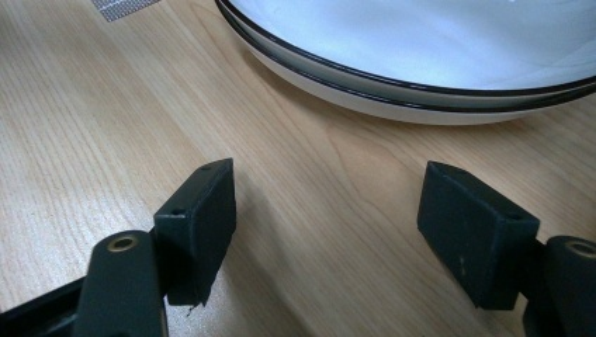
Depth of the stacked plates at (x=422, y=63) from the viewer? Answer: 0.130 m.
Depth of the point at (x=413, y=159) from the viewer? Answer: 0.117 m.
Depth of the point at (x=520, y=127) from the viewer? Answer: 0.125 m.
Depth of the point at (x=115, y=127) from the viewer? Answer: 0.125 m.
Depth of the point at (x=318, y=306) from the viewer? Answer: 0.092 m.
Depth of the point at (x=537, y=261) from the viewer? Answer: 0.062 m.
